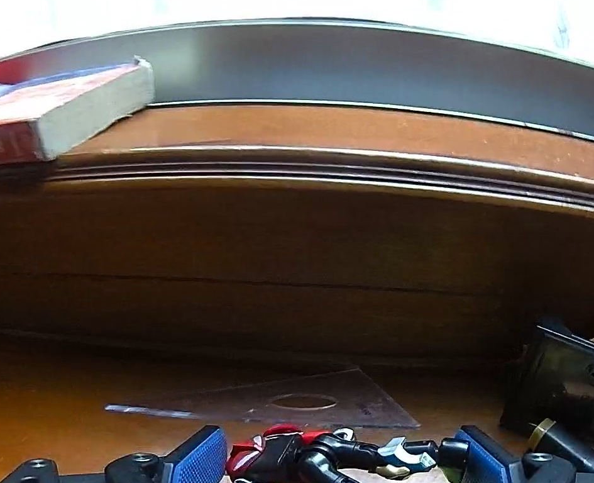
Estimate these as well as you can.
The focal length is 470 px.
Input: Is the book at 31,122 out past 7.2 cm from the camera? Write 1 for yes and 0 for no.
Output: 1
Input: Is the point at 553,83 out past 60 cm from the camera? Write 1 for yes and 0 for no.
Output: 0
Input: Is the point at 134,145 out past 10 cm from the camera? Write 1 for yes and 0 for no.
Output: 1
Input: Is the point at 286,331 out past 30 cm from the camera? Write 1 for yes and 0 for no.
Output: 0
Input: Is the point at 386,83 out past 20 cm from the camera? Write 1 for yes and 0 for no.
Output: 1
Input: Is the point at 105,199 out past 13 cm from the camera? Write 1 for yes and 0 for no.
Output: 1
